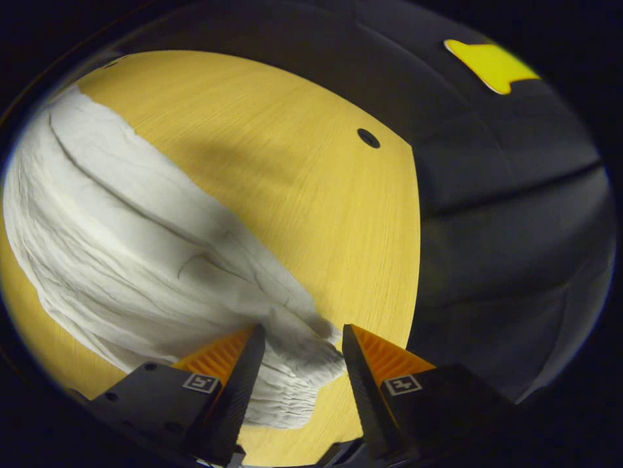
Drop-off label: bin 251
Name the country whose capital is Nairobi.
Nairobi is the capital of Kenya.
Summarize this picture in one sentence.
A gripper with two orange-ridged jaws is at a crumpled white piece of fabric on a pale wood-grain tabletop, with dark material beside it.
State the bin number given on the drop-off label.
The drop-off label gives bin 251.
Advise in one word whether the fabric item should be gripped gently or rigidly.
Gently
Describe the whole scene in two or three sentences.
A light wood-grain surface with a small dark round fitting near one corner fills much of the view, and a wrinkled white cloth item with a gathered end lies across it. Two dark gripper jaws with orange ridged parts reach in from the bottom. Dark material covers the area to the right, with a bright yellow shape near the top.
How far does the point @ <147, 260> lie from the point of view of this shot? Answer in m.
0.116
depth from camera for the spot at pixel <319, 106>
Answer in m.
0.323
